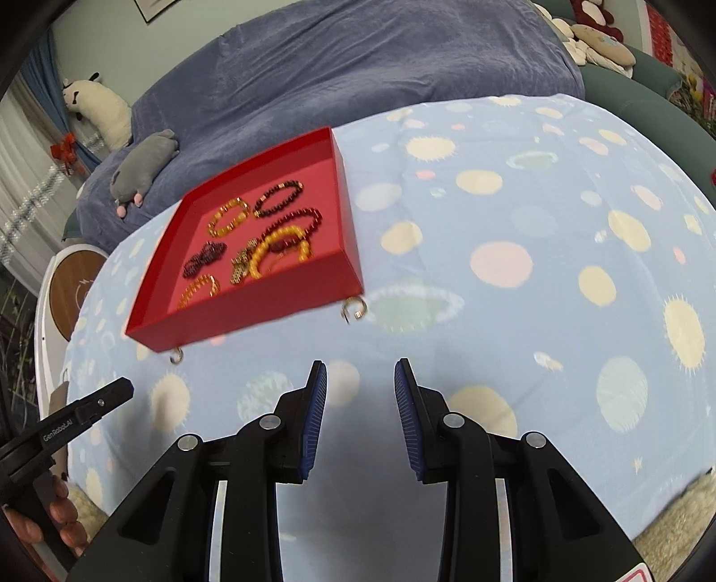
(1) I want to know how far pixel (397, 359) is from the camera. [cm] A rough figure will do.
Solution: 17cm
(2) Say the depth of the red tray near (251, 308). [cm] A rough figure will do.
Solution: 20cm
(3) Estimate, in the real 3D scene, the distance from pixel (380, 445) to pixel (314, 421). [cm] A rough figure will do.
Solution: 8cm
(4) how far away is pixel (380, 445) from the camera in this shot
[cm] A rough figure will do.
Solution: 14cm
(5) Which one is closer up, pixel (377, 348) or pixel (514, 410)?
Solution: pixel (514, 410)
(6) What's the camera depth reading for pixel (314, 421) (cm)? A rough figure will do.
Solution: 9cm
